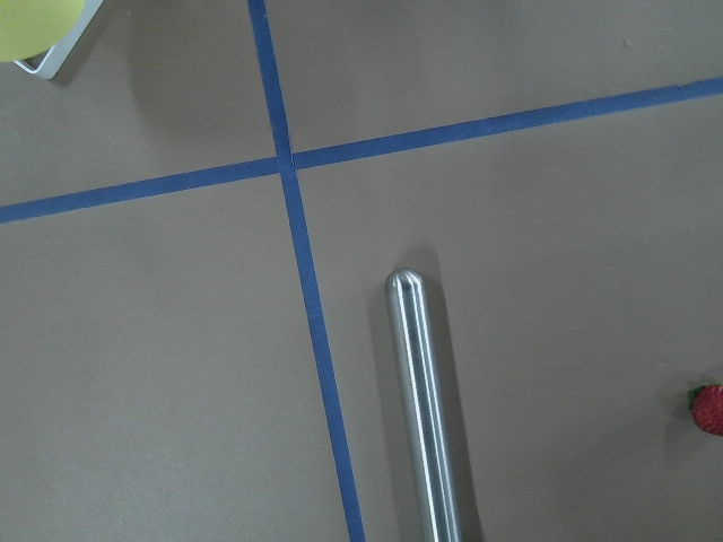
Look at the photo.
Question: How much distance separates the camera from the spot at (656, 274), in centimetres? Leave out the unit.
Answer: 31.3

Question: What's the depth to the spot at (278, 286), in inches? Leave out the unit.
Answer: 12.5

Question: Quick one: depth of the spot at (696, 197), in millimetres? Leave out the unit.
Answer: 308

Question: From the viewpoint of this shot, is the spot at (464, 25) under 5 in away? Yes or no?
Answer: No.

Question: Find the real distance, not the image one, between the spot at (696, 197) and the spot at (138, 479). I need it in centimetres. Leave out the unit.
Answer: 38.0

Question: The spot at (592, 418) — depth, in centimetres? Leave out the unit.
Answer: 32.3

